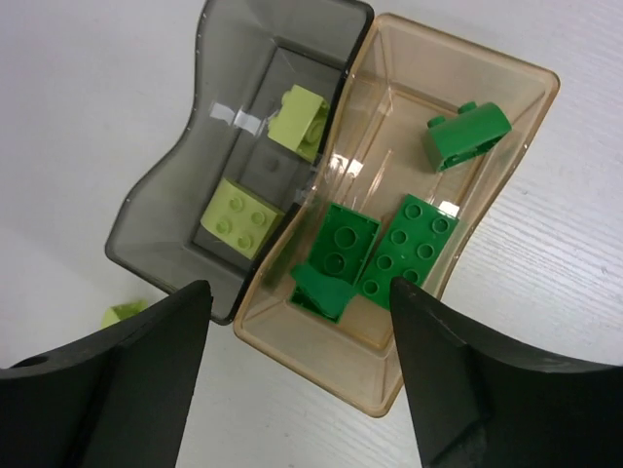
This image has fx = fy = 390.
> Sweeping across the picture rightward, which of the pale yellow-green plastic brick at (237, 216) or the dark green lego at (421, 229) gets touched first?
The pale yellow-green plastic brick.
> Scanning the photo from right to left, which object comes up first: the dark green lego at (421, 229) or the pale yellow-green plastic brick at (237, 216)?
The dark green lego.
